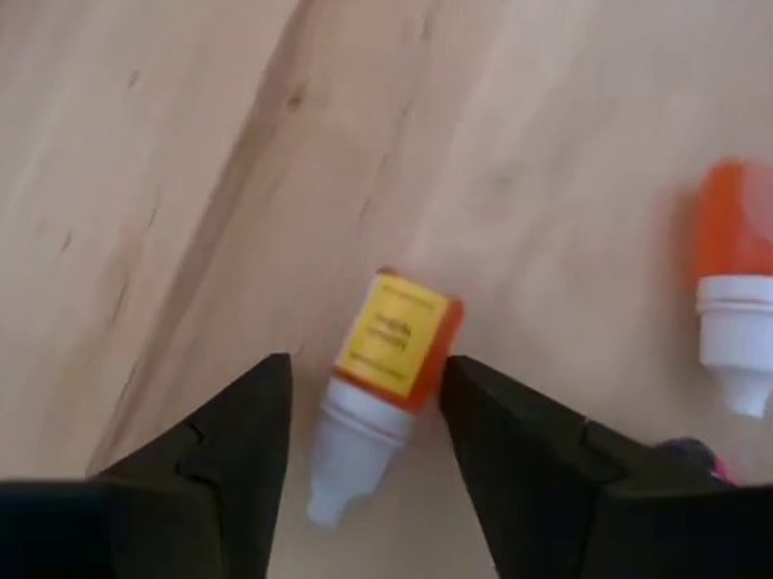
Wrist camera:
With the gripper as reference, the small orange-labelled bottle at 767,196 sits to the right.
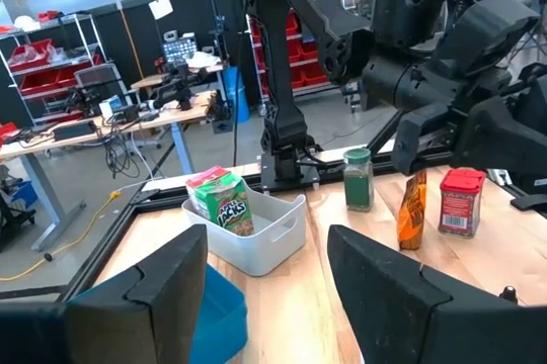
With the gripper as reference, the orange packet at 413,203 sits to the right.
